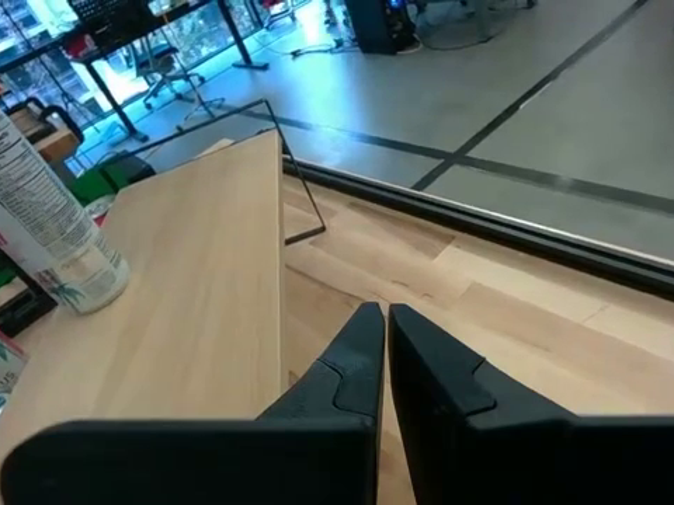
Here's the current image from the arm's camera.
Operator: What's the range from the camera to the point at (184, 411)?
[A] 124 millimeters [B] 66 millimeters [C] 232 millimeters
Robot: C
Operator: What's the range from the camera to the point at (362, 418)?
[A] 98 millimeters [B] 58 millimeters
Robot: B
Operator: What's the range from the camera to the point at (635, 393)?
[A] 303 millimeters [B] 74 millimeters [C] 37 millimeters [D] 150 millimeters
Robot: A
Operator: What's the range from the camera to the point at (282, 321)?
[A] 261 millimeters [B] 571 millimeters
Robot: A
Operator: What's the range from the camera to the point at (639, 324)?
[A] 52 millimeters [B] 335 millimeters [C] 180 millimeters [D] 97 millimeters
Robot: B
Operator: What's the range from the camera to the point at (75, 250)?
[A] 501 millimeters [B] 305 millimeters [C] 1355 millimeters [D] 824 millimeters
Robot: B
